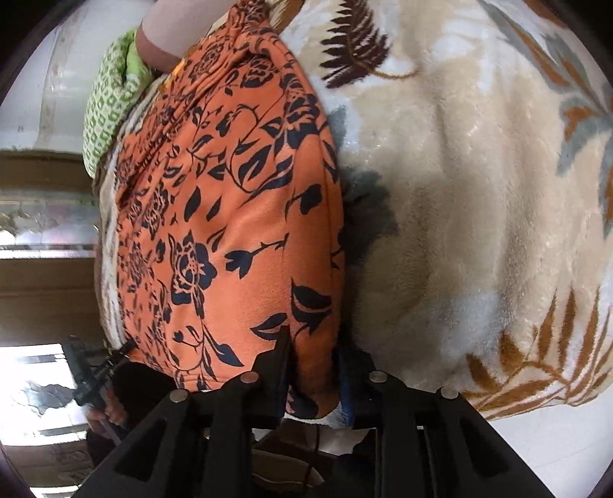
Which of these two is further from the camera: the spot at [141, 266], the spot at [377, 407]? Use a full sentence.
Measured from the camera, the farther of the spot at [141, 266] and the spot at [377, 407] is the spot at [141, 266].

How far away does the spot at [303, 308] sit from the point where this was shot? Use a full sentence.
Along the camera's viewing axis, the spot at [303, 308] is 4.2 in out.

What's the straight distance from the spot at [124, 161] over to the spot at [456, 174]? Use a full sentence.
The segment joining the spot at [124, 161] and the spot at [456, 174] has a length of 23.8 in.

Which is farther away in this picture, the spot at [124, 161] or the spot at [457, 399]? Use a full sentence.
Of the spot at [124, 161] and the spot at [457, 399], the more remote from the camera is the spot at [124, 161].

